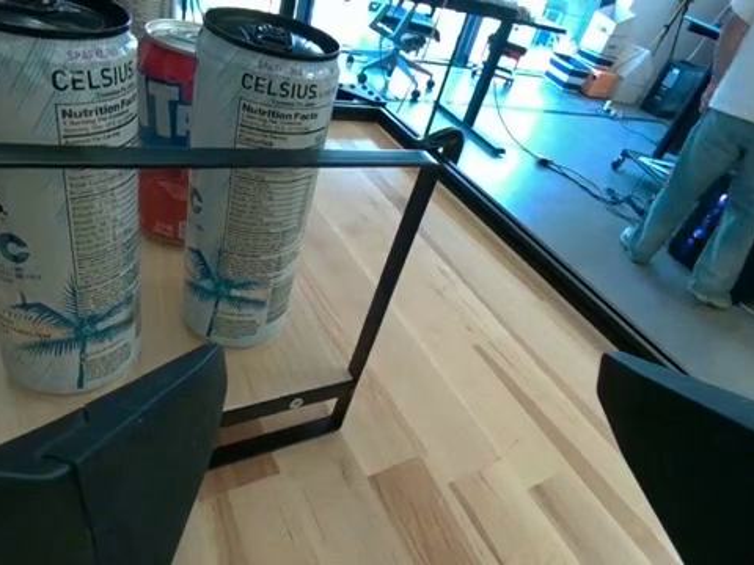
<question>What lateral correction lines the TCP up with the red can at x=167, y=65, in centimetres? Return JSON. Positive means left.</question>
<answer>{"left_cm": 11.9}</answer>
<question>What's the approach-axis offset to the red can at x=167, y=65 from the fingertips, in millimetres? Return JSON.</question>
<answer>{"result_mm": 188}</answer>
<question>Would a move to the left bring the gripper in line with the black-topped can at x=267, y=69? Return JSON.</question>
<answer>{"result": true}</answer>
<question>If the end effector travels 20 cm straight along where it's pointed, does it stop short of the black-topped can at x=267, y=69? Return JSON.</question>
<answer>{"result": false}</answer>
